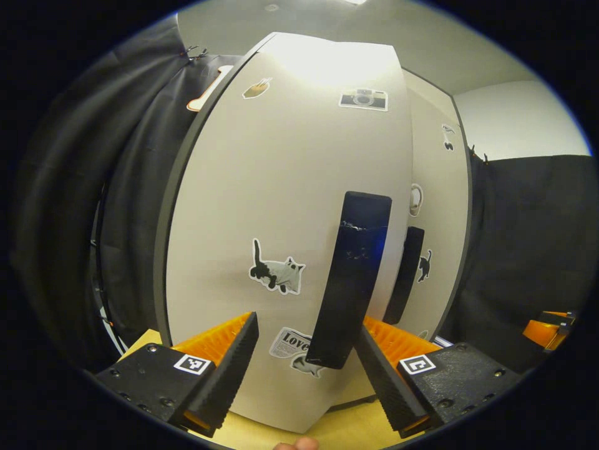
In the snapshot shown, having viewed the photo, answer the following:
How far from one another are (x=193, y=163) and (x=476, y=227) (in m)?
0.852

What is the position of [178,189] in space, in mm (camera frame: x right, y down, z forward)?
(-150, -50, 211)

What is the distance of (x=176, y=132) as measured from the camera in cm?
51.2

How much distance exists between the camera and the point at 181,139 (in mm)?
518

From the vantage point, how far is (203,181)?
0.202 m

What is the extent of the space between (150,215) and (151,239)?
0.277ft

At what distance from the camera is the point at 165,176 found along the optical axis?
51.3 centimetres

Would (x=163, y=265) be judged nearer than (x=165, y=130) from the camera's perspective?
Yes

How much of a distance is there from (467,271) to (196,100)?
1.195 metres

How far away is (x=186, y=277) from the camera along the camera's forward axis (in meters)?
0.199

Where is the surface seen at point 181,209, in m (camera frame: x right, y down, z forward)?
(-0.141, -0.022, 0.207)

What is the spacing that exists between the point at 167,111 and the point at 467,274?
1.274m

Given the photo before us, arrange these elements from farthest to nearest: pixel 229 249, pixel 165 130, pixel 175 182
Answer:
pixel 165 130 → pixel 175 182 → pixel 229 249

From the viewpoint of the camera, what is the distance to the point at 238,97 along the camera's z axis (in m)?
0.206

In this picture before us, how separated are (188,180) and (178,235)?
75 millimetres

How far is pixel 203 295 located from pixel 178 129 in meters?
0.639

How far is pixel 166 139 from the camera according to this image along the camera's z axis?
504mm

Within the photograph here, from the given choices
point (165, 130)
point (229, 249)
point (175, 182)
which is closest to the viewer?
point (229, 249)

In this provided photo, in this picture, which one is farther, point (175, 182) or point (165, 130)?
point (165, 130)

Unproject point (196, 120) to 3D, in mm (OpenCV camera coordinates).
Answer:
(-145, -165, 216)

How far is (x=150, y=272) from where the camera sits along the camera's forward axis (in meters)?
0.499

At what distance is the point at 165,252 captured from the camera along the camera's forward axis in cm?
20.7
